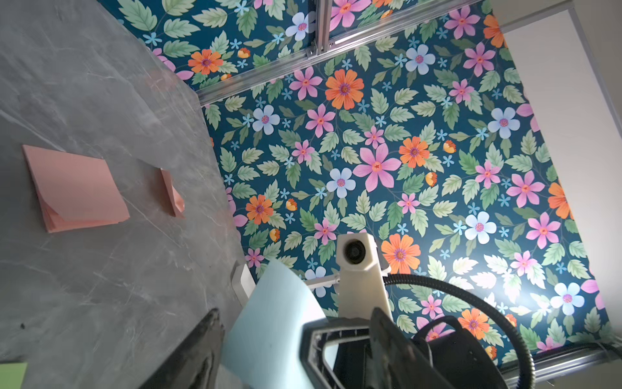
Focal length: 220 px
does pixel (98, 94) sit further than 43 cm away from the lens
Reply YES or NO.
NO.
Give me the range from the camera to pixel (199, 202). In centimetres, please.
Roughly 46.5 cm.
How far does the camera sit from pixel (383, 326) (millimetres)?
It's about 81 mm away.
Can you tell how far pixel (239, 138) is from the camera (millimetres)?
Maybe 690 mm.
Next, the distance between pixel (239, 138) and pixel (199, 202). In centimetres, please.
About 29.2 cm, straight-line.
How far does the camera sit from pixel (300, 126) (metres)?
It's 0.679 m away.
